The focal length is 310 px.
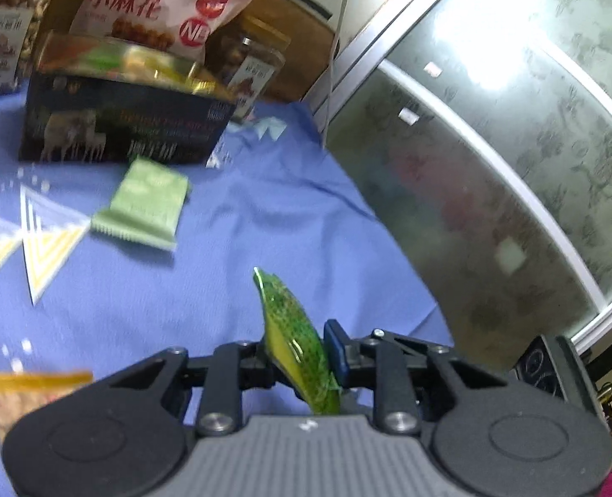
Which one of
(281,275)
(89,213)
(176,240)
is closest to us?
(89,213)

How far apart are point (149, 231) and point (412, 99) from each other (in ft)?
1.87

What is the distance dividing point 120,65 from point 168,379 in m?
0.34

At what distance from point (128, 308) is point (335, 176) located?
0.45m

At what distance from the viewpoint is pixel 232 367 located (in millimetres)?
83

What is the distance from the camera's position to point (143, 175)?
21.8 centimetres

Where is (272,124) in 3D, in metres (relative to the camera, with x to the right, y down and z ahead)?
(-0.060, -0.222, 0.528)

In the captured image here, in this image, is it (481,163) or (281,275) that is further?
(481,163)

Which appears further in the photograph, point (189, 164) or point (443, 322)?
point (443, 322)

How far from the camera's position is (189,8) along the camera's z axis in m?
0.29

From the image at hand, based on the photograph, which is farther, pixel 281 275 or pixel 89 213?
pixel 281 275

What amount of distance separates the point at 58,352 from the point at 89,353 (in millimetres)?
19

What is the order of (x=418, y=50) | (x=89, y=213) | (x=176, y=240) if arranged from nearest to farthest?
(x=89, y=213)
(x=176, y=240)
(x=418, y=50)

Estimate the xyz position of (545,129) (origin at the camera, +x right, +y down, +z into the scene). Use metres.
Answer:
(0.441, -0.222, 0.417)

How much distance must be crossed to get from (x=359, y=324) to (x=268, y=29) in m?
0.42

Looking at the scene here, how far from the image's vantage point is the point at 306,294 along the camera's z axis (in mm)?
282

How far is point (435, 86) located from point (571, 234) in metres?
0.39

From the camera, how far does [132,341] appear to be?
15.4cm

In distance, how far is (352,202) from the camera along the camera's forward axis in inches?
19.63

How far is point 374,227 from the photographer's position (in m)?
0.51

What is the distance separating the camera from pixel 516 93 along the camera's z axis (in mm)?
437

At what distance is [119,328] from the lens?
15.3cm

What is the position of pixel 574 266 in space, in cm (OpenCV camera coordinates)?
(49.9, 3.2, 42.0)
